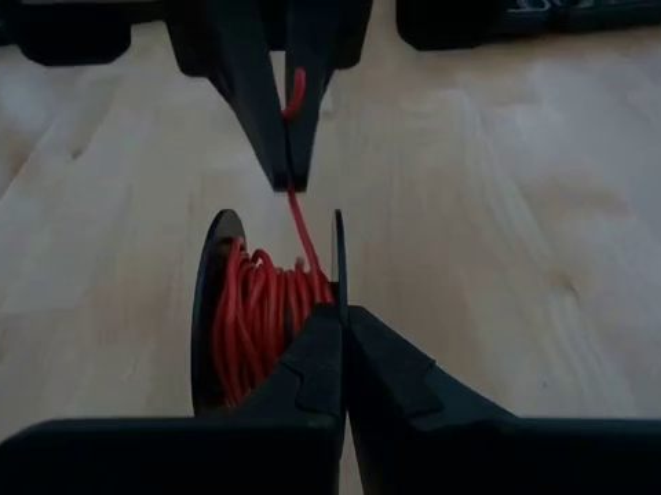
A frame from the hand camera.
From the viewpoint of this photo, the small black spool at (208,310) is 112 millimeters away.
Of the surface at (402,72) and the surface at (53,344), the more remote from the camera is the surface at (402,72).
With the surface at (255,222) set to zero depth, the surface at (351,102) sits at 72 millimeters.
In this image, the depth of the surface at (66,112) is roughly 334 millimeters.
